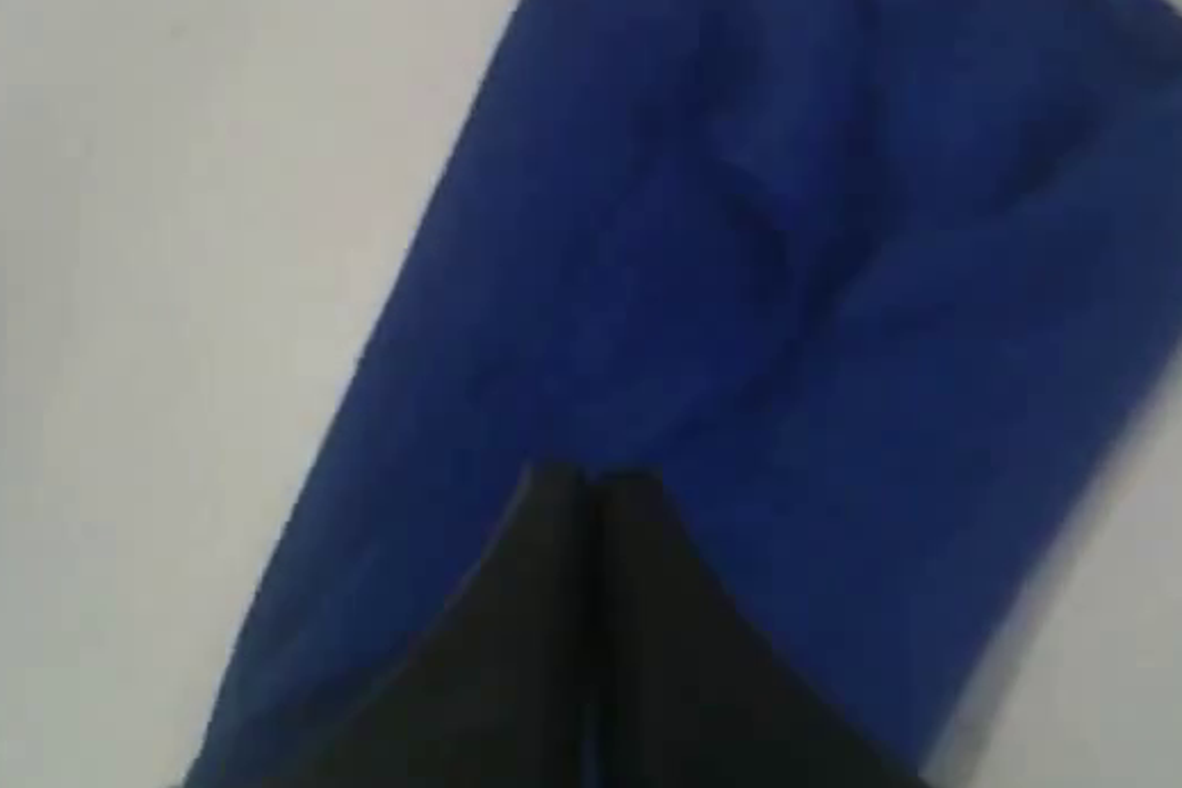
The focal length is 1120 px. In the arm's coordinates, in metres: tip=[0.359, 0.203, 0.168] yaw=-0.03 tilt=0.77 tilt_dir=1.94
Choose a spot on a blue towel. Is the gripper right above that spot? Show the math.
Blue towel: pixel (846, 194)
Going straight down, the gripper lands at: (797, 609)
Error right in the picture ≈ 0.017 m
Error up in the picture ≈ 0.100 m
Picture right, in the arm's axes = (cos(yaw), sin(yaw)) = (cos(-0.03), sin(-0.03)) = (1.000, -0.030)
Picture up, in the arm's axes = (-sin(yaw), cos(yaw)) = (0.030, 1.000)
Move = error right · picture right + error up · picture up = 0.017 · (1.000, -0.030) + 0.100 · (0.030, 1.000) = (0.020, 0.099) m
New position = tip + move = (0.359, 0.203) + (0.020, 0.099) = (0.379, 0.302) m
Distance to move = √(0.020² + 0.099²) = 0.101 m
Lined up (within 0.02 m)? 0.101 ≥ 0.02, so no
